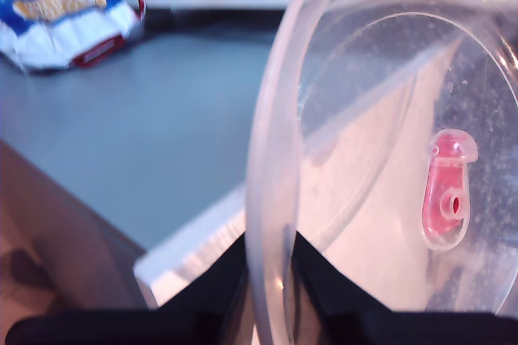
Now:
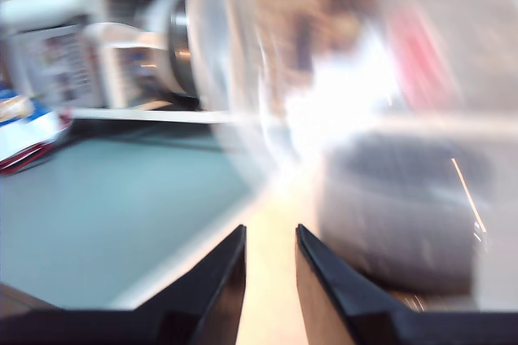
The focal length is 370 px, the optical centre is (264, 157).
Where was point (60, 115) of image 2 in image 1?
[132, 5]
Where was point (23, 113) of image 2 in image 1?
[94, 3]
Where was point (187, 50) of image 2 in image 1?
out of view
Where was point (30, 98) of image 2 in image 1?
out of view
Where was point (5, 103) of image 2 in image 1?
out of view
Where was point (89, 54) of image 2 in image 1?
out of view
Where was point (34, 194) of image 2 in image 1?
[106, 91]
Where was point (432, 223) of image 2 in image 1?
out of view
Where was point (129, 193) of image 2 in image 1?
[200, 94]
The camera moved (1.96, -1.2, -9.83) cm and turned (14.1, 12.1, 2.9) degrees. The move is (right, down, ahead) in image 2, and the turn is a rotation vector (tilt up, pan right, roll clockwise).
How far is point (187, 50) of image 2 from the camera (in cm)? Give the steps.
In image 1: out of view, so can't triangulate
Depth ≈ 63.2 cm
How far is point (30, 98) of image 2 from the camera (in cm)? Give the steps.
In image 1: out of view, so can't triangulate
Depth ≈ 84.9 cm
